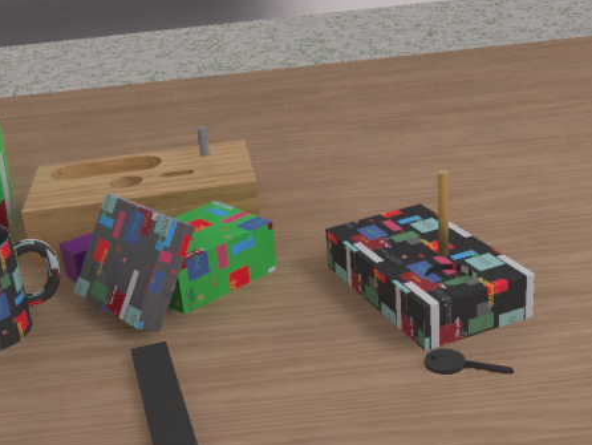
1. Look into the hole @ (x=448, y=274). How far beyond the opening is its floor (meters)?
About 0.005 m.
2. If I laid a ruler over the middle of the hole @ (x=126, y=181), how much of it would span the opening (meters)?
About 0.031 m.
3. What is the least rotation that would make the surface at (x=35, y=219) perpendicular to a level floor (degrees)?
About 0°.
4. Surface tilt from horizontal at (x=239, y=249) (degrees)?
About 90°.
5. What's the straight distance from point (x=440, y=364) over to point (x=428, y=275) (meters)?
About 0.083 m.
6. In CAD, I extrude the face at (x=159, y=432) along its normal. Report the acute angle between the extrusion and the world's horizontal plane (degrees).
About 90°.
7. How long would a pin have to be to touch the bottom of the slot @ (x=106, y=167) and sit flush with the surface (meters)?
About 0.014 m.
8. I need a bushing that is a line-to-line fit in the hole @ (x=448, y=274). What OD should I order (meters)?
About 0.034 m.
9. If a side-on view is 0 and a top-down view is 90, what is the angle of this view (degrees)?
About 24°.
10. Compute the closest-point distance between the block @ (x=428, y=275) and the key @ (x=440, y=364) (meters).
About 0.006 m.
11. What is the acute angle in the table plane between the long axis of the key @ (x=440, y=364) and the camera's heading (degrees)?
About 74°.
